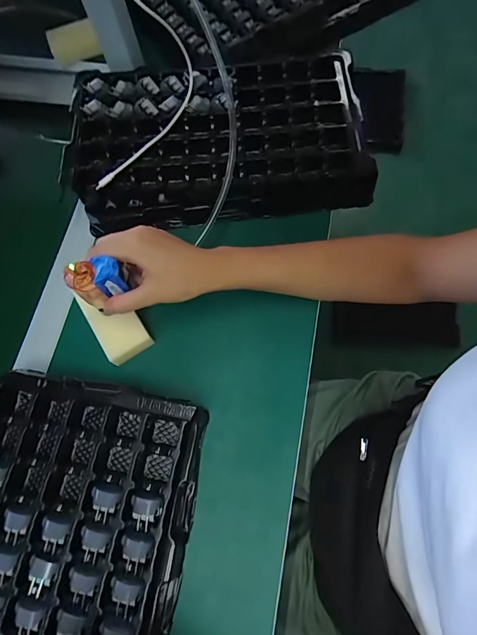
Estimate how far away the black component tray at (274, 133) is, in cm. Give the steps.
Endpoints: (69, 158), (362, 125)
True size ≈ 38.4 cm
Size in pixels = √((362 − 69)² + (158 − 125)²) = 295 px
Focal length ≈ 380 px
Depth = focal length × true size ÷ size in pixels = 380 × 38.4 ÷ 295 = 49.5 cm
